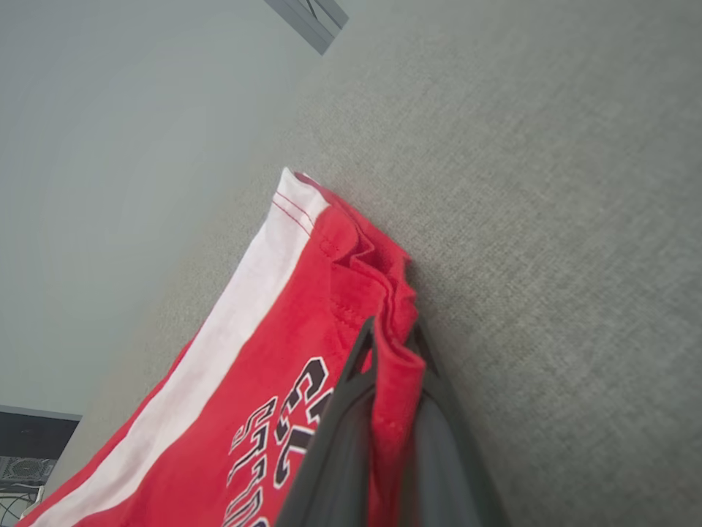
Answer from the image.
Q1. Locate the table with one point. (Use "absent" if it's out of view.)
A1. [616, 219]

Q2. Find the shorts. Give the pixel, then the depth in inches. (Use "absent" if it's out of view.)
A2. [265, 366], 5.9 inches

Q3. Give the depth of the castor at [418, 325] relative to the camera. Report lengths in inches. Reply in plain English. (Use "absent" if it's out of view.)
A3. absent

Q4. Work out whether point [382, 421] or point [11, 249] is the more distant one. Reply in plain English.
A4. Probably point [11, 249].

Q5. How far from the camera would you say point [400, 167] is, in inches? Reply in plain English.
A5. 6.1 inches or so.

